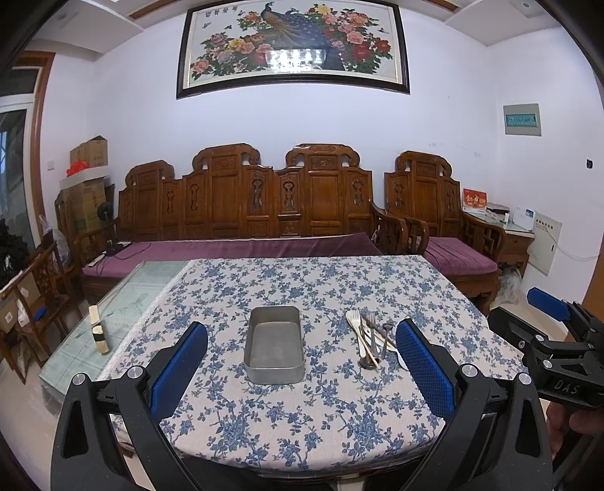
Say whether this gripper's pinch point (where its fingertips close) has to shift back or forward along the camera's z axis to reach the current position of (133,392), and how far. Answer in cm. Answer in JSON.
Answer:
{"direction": "back", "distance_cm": 7.7}

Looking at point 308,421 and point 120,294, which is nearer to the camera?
point 308,421

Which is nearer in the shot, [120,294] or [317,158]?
[120,294]

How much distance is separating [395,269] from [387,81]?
1.463 metres

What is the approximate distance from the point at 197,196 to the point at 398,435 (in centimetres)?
175.4

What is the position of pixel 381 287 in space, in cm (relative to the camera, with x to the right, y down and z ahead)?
(27.5, 10.5, 76.3)

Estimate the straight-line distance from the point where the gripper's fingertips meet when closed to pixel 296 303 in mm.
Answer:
567

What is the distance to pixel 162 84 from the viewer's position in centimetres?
124.9

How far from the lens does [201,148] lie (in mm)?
1498

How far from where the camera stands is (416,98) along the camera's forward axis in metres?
1.340

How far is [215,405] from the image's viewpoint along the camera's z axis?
36.1 cm

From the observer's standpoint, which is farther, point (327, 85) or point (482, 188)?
point (482, 188)

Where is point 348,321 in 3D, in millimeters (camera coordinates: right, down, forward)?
(123, 170, 591)

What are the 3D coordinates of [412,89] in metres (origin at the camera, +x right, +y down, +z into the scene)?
(0.870, -1.310, 1.313)

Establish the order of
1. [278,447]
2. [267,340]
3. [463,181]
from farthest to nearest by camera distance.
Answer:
[463,181] > [267,340] > [278,447]

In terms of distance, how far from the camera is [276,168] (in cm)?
157.0

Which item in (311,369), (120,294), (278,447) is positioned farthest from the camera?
(120,294)

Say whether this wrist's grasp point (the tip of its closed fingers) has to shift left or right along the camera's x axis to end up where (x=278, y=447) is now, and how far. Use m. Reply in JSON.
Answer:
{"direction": "left", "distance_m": 0.038}

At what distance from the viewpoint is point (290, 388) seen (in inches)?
16.27

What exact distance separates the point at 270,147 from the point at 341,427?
1.630 meters

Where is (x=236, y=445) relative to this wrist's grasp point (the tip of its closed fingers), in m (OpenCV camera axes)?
(-0.111, 0.285, 0.155)

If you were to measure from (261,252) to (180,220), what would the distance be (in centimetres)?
77.6

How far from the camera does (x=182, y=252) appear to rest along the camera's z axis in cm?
137.3

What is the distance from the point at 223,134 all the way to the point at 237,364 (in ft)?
5.171

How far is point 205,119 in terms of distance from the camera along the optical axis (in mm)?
1413

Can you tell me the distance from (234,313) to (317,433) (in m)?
0.419

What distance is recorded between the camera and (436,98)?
1318mm
